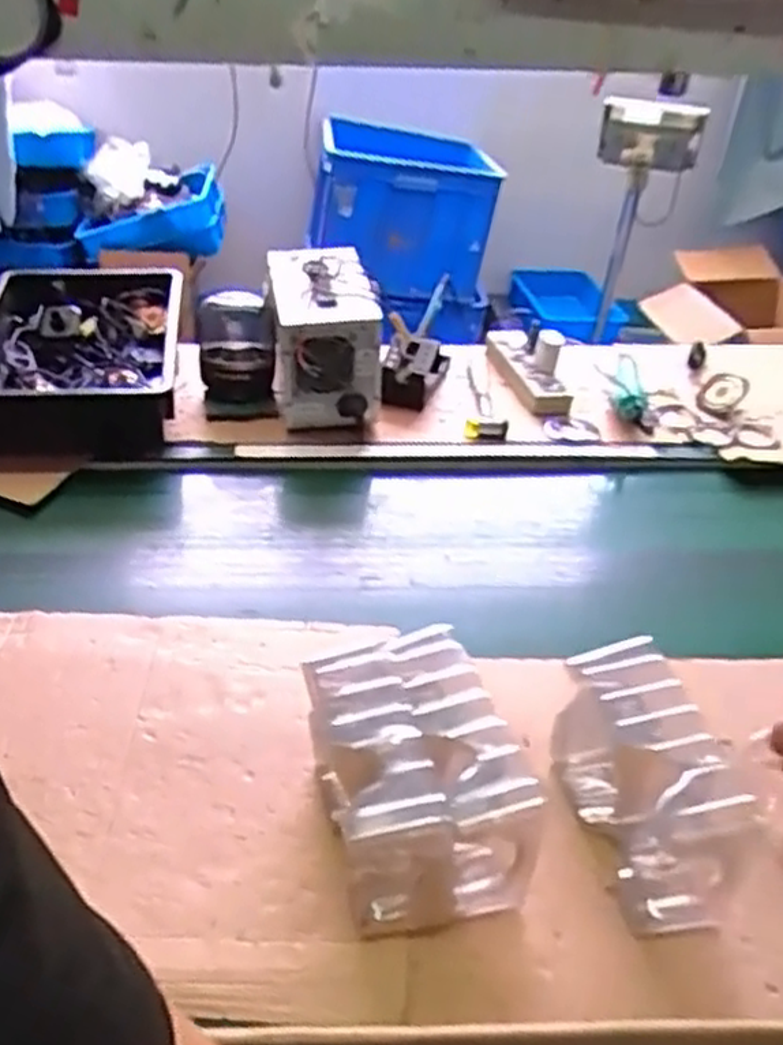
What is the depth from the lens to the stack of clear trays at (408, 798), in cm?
68.8
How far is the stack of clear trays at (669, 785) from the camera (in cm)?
70.2
